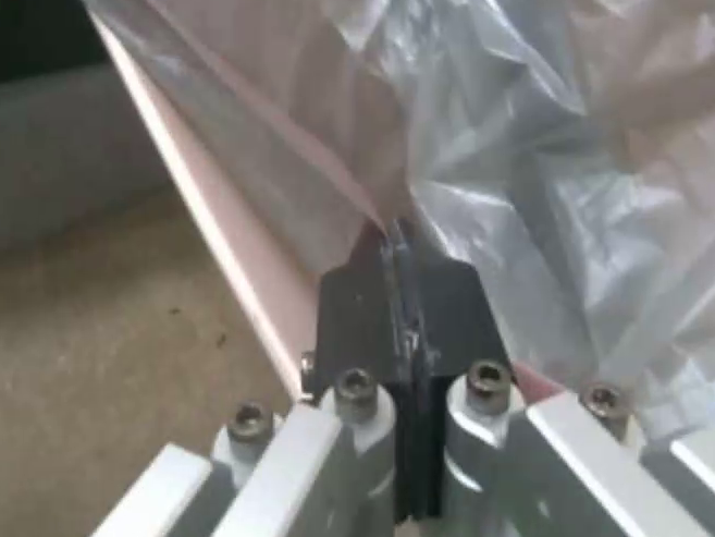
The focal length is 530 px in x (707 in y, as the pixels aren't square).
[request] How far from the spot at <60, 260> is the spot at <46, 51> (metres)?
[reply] 0.219
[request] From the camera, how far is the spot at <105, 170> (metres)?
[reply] 0.728
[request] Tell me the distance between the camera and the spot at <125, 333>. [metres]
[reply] 0.677
